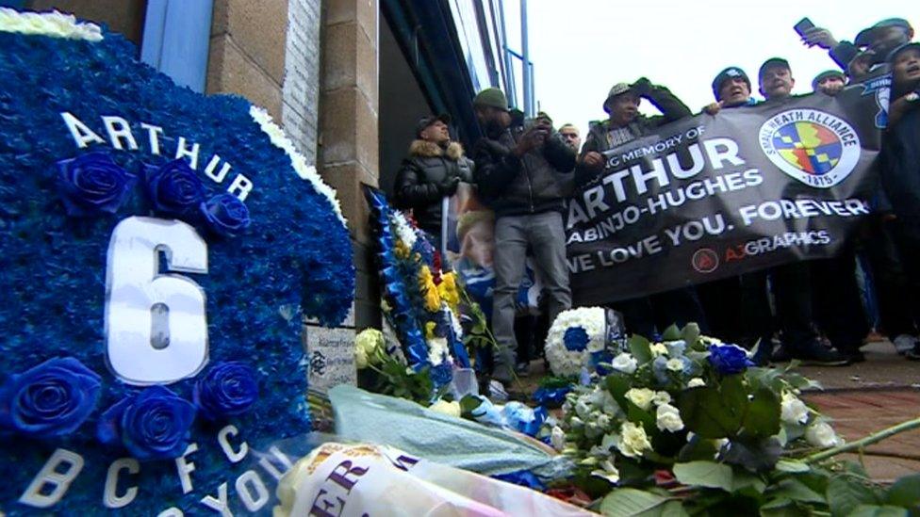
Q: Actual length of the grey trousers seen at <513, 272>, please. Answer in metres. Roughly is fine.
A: 0.9
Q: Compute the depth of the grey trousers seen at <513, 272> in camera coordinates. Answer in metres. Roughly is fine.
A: 4.2
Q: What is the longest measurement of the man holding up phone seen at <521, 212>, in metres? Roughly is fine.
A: 1.5
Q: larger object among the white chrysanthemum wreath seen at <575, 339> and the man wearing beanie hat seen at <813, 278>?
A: man wearing beanie hat
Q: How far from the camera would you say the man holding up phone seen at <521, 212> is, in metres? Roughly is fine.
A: 4.3
